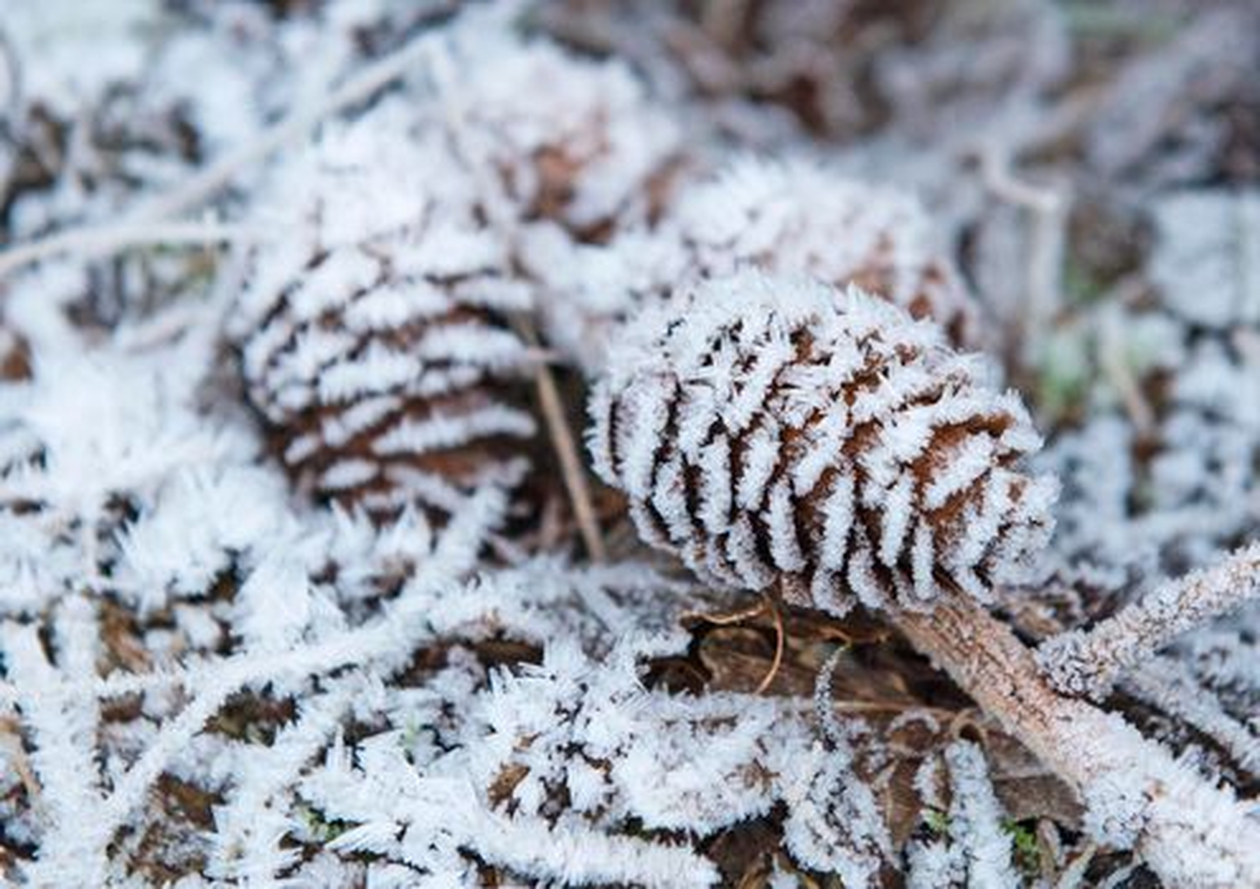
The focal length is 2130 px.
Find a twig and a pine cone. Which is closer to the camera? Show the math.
Twig: at (565, 450), depth ≈ 17.1 cm
Pine cone: at (819, 445), depth ≈ 14.0 cm
Compare the depths: 14.0 < 17.1
Closer to the camera: pine cone
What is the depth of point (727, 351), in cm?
14.3
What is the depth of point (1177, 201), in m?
0.20
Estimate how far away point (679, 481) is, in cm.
14.3
